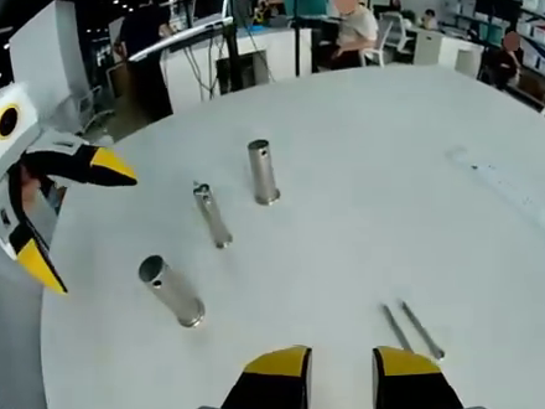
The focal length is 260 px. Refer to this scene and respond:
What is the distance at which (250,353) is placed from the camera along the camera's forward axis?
0.16m

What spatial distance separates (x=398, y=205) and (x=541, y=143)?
17.91 inches

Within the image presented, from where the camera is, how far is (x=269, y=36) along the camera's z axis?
5.735ft

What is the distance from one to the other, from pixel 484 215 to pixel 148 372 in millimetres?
350

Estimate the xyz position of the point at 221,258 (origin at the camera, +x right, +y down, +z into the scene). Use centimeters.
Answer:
(-4.6, 4.6, 22.6)

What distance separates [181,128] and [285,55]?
1.77m

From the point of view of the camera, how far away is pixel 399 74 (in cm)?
60.2

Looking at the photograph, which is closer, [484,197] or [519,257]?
[519,257]

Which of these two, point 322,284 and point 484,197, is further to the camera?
point 484,197

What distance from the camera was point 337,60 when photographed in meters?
2.06

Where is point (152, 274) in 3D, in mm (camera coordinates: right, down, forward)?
(-74, 39, 144)

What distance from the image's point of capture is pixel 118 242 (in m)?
0.27

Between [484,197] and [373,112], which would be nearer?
[484,197]

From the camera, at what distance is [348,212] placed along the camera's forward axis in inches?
9.59

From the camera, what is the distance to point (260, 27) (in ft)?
6.56

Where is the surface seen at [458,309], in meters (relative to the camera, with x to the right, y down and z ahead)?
(0.139, 0.078, 0.151)

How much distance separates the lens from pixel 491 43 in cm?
214.2

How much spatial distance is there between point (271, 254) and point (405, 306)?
0.382 feet

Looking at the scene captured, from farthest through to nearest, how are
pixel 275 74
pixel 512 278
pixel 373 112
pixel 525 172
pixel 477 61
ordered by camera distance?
1. pixel 477 61
2. pixel 275 74
3. pixel 373 112
4. pixel 525 172
5. pixel 512 278

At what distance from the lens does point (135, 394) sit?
0.467ft

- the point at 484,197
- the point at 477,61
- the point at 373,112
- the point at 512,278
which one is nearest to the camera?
the point at 512,278

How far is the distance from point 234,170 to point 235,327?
0.648 feet

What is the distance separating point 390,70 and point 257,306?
0.74 metres
